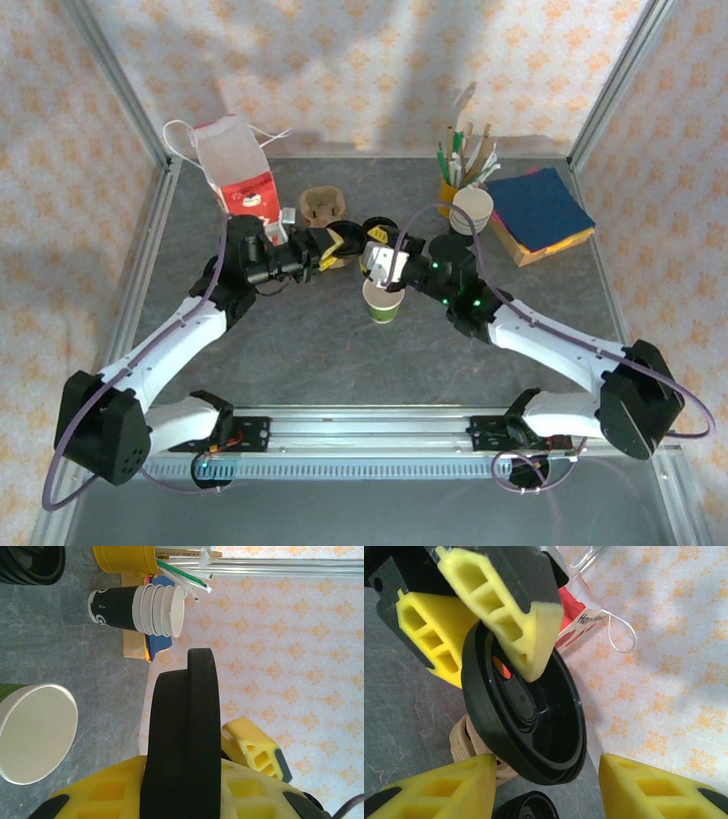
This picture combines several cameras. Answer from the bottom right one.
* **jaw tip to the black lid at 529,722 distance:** 3.2 cm
